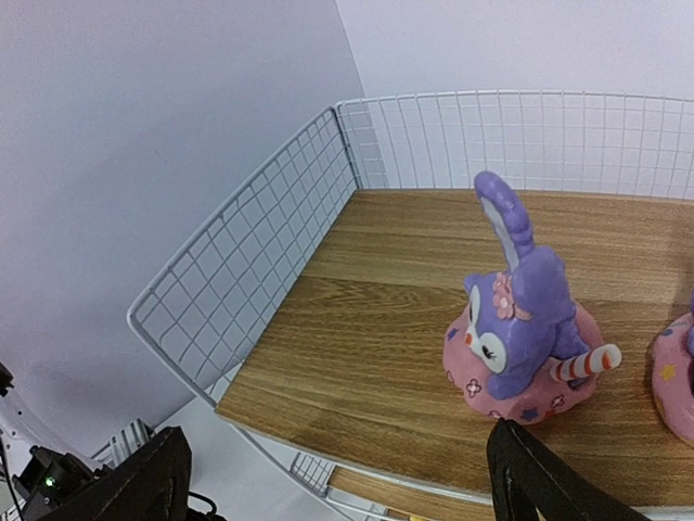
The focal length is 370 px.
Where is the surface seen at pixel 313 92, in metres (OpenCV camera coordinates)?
(-0.047, -0.310, 0.642)

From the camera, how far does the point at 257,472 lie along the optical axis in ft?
1.768

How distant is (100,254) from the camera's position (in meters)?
0.507

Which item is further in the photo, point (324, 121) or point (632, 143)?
point (632, 143)

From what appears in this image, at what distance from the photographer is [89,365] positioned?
0.548 metres

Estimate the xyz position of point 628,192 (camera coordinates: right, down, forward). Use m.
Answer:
(0.395, -0.093, 0.398)

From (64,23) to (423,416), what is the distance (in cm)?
60.4

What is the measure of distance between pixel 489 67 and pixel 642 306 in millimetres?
504

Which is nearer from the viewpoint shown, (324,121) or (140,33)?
(324,121)

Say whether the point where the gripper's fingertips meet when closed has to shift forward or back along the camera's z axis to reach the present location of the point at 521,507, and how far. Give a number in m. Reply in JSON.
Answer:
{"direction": "back", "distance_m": 0.018}

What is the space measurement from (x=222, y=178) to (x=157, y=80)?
0.199m

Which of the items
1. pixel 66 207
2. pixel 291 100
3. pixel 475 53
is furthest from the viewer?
pixel 291 100

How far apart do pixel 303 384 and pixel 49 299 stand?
542 mm

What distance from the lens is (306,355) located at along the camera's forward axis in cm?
17.5

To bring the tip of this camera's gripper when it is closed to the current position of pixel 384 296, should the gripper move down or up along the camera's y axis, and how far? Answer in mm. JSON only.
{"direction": "up", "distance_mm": 34}

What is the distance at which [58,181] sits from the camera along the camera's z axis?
1.401 ft

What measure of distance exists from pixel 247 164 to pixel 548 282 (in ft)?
1.954

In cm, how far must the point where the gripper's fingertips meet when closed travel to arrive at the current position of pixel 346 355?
7.6

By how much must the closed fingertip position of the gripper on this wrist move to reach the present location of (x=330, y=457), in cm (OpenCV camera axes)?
(-0.3, 2.7, 4.3)

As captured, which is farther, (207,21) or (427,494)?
(207,21)

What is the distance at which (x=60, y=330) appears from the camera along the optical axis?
496mm

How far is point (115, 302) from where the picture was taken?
548 mm

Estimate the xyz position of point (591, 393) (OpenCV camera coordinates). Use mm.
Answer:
(92, 48, 109)

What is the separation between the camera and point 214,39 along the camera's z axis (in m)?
0.493

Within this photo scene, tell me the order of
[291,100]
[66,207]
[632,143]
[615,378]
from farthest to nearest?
1. [291,100]
2. [66,207]
3. [632,143]
4. [615,378]

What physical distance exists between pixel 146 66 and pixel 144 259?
0.308 m

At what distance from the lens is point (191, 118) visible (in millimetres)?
525
